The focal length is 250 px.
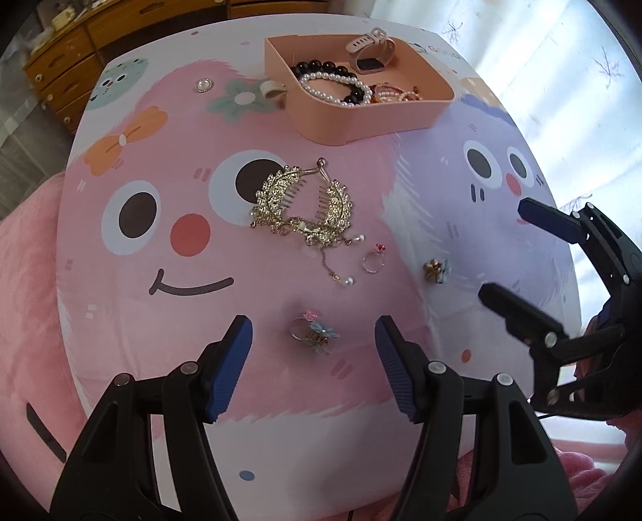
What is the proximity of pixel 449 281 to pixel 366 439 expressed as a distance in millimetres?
150

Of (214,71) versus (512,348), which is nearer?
(512,348)

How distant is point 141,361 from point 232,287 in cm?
10.0

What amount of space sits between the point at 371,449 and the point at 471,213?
0.238 m

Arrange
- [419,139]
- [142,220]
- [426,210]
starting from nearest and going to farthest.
[142,220] < [426,210] < [419,139]

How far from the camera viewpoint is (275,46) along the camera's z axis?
0.187m

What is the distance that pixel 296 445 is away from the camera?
0.145 meters

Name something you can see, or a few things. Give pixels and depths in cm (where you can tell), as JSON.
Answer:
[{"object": "gold leaf hair comb", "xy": [303, 204], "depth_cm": 18.8}, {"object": "pearl stud", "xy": [203, 85], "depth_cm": 20.8}, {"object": "small white ring", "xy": [273, 88]}, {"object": "blue flower ring", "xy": [315, 334]}, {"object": "red stone", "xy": [374, 261], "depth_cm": 18.5}, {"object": "pink tray", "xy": [361, 120], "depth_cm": 17.9}]

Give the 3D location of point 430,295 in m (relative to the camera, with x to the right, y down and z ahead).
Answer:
(0.095, 0.036, 0.185)

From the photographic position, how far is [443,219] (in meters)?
0.203

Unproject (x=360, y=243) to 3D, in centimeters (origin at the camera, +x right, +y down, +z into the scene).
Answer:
(3.5, -0.6, 18.7)

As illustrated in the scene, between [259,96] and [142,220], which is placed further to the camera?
[259,96]

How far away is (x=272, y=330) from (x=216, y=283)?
0.170 ft

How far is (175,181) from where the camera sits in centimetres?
17.9

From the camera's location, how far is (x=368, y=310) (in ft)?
0.577

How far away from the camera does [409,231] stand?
0.195 m

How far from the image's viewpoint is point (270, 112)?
8.15 inches

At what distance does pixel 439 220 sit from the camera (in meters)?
0.203
